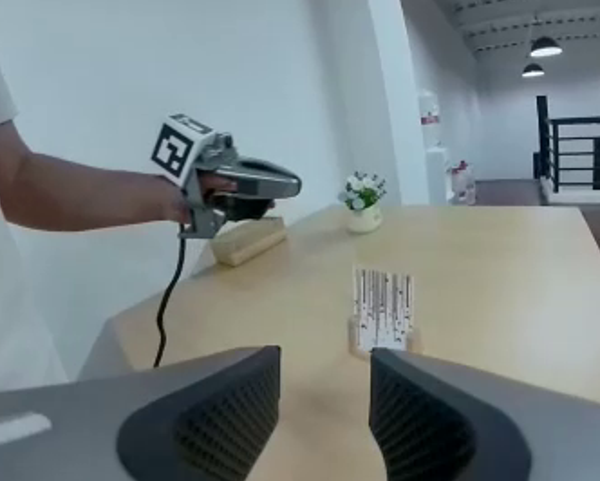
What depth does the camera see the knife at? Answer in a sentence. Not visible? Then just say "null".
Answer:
null
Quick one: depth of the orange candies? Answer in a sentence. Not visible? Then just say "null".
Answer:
null
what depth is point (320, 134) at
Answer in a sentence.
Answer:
Point (320, 134) sits 1194 millimetres from the camera.
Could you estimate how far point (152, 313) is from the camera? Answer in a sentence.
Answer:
Along the camera's viewing axis, point (152, 313) is 625 millimetres out.
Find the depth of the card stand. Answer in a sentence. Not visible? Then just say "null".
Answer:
In camera coordinates, the card stand has a depth of 391 millimetres.
